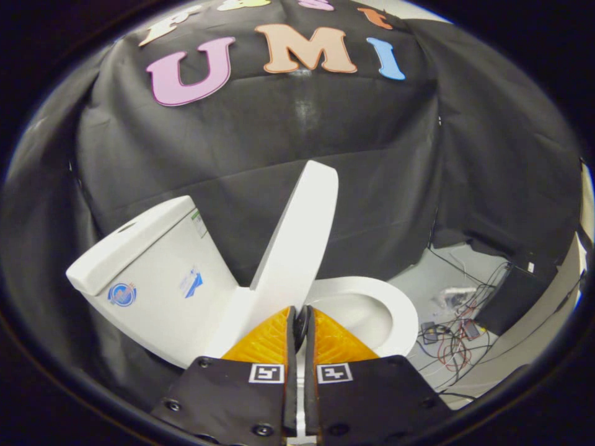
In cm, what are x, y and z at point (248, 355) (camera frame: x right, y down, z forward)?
(-2.5, 7.3, 7.6)

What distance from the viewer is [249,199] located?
65.1 cm

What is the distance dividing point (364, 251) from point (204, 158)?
2.449 feet

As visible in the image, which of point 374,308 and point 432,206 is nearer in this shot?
point 374,308

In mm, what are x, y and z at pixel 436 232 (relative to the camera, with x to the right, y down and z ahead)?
(837, 58, 1025)

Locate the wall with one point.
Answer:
(249,143)

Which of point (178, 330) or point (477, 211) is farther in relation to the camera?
point (477, 211)

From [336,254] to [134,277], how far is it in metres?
0.719

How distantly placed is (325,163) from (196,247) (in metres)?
0.504

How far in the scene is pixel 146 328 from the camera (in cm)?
21.0

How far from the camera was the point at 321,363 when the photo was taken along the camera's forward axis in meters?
0.069

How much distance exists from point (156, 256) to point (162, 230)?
57mm

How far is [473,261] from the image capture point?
842mm

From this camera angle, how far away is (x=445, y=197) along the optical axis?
0.920 metres

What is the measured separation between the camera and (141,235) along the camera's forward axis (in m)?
0.256

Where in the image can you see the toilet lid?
[299, 241]

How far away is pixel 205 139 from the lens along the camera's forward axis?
53.8cm

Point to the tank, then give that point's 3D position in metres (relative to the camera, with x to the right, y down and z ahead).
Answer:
[150, 272], at (-0.242, 0.090, 0.260)

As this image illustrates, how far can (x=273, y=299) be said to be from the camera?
0.131m

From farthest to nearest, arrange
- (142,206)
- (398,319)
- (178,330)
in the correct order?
(142,206)
(398,319)
(178,330)
